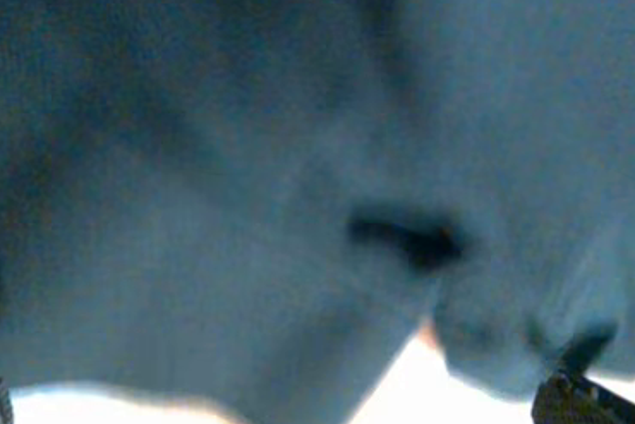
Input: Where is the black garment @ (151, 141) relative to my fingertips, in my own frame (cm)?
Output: 2.7 centimetres left, 3.0 centimetres up, 4.8 centimetres forward.
